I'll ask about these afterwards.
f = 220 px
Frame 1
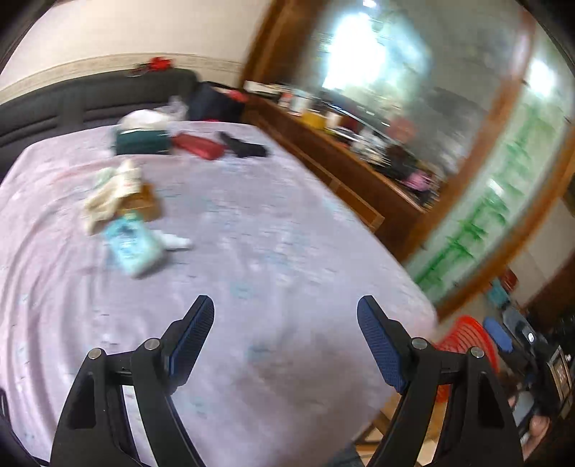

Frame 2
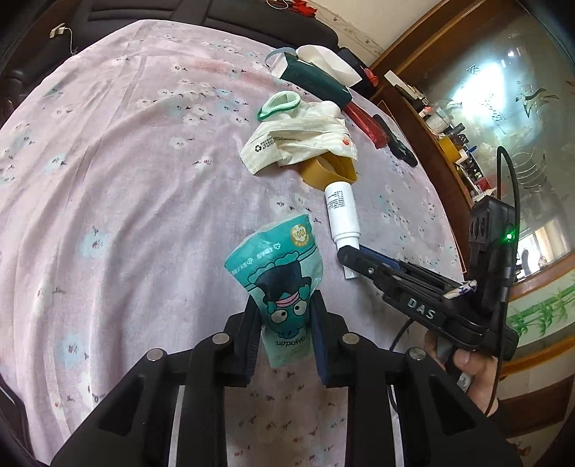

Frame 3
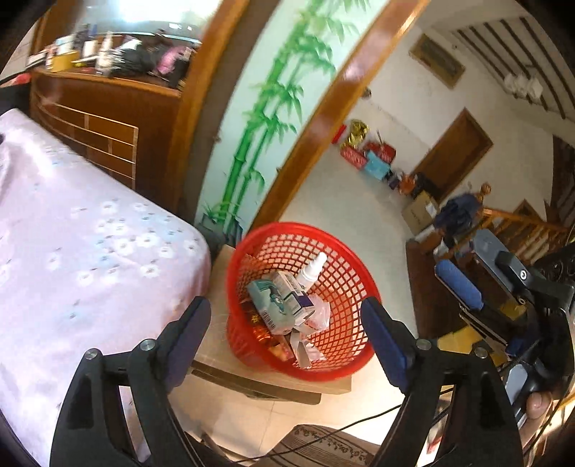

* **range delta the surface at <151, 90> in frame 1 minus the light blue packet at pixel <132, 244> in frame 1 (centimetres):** 74.0
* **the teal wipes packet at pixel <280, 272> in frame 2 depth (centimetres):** 9.5
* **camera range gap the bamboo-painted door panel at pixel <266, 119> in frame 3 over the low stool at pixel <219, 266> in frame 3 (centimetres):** 6.7
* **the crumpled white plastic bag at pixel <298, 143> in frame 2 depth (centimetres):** 20.7
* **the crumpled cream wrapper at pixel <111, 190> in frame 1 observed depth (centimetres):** 25.0
